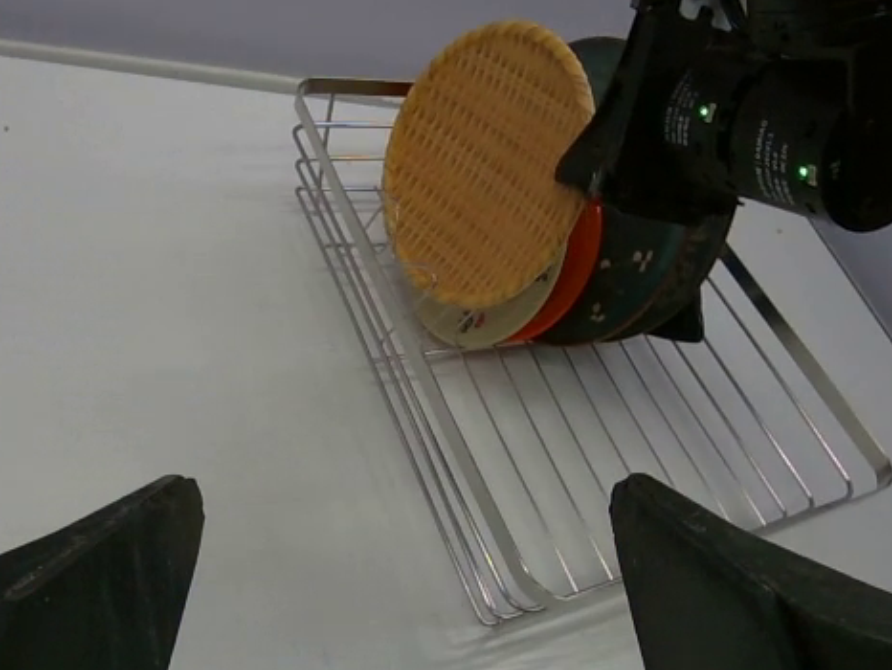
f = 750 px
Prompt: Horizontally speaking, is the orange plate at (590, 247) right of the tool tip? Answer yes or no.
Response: yes

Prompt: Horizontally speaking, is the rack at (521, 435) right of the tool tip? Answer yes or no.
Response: yes

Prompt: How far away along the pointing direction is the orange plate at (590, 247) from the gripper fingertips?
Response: The forward distance from the fingertips along the approach axis to the orange plate at (590, 247) is 315 mm.

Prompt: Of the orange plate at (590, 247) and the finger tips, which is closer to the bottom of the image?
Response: The finger tips are closer to the bottom edge than the orange plate at (590, 247).

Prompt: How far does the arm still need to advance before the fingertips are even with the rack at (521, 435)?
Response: Looking down the gripper's axis, the fingertips are behind the rack at (521, 435) by 247 mm.

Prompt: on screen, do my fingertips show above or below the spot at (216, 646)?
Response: The fingertips appear above the spot at (216, 646) in the shot.

